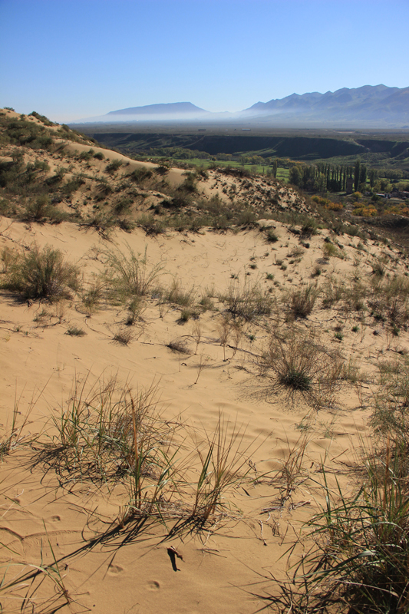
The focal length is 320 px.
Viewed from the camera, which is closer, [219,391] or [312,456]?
[312,456]

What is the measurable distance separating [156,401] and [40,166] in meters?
15.8

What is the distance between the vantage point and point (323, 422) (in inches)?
138

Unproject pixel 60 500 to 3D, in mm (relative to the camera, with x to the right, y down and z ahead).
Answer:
(-909, 1220, 1999)

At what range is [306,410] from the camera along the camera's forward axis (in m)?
3.75

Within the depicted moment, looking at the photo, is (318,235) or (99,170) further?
(99,170)

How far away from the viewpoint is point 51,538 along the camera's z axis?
175 cm

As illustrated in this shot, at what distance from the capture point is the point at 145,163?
2159 cm

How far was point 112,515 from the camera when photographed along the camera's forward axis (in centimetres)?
194

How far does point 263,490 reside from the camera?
2.35 meters

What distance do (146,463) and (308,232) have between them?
48.4 ft

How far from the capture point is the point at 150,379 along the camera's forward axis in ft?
13.1

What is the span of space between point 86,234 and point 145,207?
17.6ft

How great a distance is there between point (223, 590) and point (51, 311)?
462 cm

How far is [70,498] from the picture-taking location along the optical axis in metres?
2.03

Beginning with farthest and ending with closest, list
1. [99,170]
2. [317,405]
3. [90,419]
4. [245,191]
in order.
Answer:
[245,191] → [99,170] → [317,405] → [90,419]

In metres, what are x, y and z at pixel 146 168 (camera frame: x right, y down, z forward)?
(-3.68, -8.74, 20.03)

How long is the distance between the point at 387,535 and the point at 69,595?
5.18 ft

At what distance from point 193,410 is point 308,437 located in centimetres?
120

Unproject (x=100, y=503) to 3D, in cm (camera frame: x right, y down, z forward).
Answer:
(-66, 124, 201)

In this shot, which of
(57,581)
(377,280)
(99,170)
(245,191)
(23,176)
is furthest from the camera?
(245,191)

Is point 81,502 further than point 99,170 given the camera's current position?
No

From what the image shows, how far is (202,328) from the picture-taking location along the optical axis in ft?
19.5
